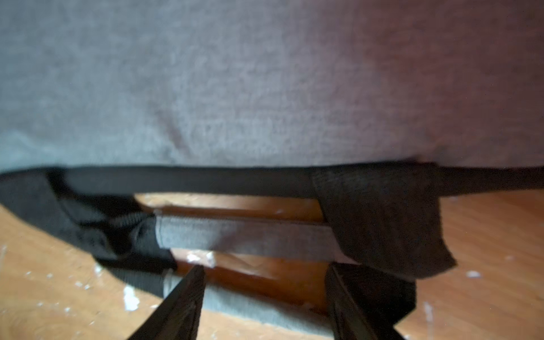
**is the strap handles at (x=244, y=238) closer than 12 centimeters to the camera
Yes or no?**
yes

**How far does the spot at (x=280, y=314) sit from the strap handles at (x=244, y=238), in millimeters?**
40 millimeters

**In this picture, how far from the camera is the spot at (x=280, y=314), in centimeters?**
9.6 centimeters

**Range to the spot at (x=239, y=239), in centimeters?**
9.7 centimeters

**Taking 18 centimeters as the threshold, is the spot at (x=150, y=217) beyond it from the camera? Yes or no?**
no

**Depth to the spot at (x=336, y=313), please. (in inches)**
3.4 inches

